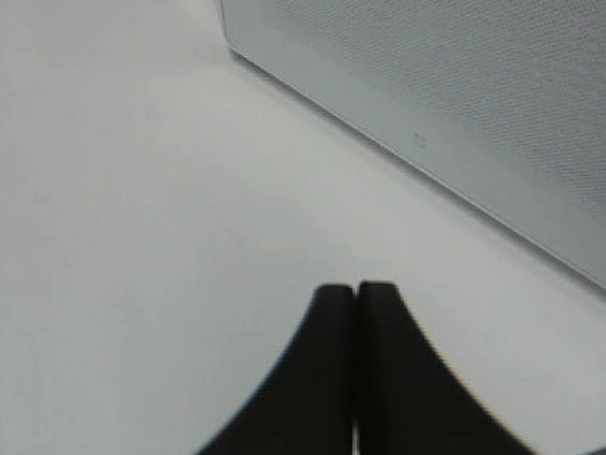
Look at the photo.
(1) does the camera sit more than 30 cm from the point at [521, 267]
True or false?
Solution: True
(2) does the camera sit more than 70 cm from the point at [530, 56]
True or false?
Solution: False
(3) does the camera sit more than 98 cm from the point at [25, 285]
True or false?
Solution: False
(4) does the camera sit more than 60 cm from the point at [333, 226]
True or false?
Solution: False
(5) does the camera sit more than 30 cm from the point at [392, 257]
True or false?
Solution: True
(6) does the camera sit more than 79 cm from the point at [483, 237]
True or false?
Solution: False
